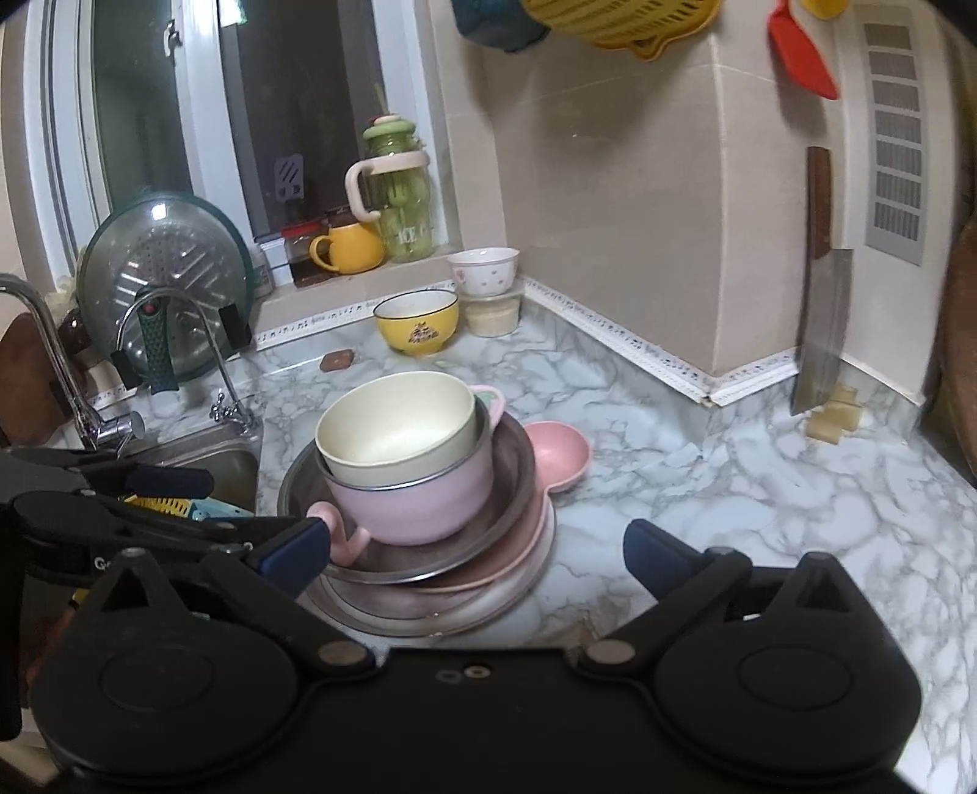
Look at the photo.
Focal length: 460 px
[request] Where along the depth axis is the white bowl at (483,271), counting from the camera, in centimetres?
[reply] 65 centimetres
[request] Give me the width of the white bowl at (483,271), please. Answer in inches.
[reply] 4 inches
